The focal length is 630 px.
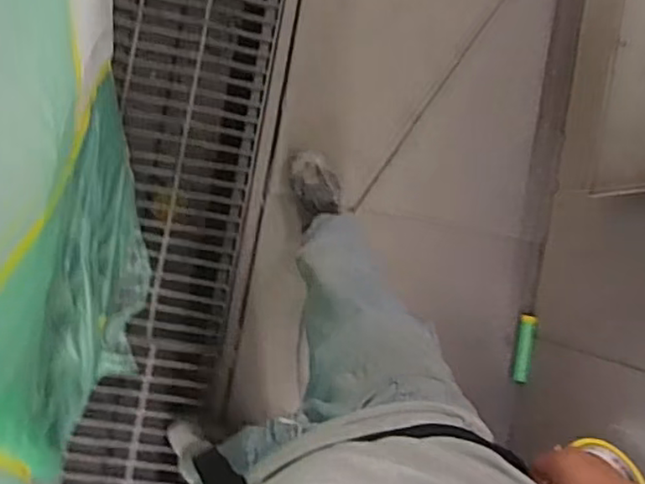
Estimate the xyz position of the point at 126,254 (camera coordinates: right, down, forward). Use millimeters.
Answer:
(-438, 27, 1397)

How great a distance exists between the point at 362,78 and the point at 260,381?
0.736 metres

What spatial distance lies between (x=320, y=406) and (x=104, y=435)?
45.89 inches

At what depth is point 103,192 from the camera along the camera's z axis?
3.643 feet

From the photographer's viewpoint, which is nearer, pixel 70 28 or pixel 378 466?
pixel 378 466

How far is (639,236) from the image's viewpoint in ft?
4.132

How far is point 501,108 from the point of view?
149.9 cm

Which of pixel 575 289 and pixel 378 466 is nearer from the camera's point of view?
pixel 378 466

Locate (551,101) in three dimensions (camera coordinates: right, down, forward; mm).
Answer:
(574, -352, 1586)

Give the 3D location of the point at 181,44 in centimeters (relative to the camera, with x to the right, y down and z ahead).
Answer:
(-39.5, -55.2, 174.5)

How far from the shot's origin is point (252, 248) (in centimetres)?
148.3

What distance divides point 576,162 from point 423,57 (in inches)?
17.54

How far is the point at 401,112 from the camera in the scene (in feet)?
4.770

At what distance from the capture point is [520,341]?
1551mm

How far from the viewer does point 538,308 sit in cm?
153.2

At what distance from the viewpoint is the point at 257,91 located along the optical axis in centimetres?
148.3

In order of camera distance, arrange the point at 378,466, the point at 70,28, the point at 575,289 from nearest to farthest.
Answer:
the point at 378,466 < the point at 70,28 < the point at 575,289

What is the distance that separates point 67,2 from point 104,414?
1.149 m

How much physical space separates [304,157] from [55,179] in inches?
26.96

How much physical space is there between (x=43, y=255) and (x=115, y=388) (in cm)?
98.5

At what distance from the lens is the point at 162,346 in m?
1.426

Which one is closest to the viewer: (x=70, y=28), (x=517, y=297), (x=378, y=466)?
(x=378, y=466)

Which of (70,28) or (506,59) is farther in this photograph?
(506,59)
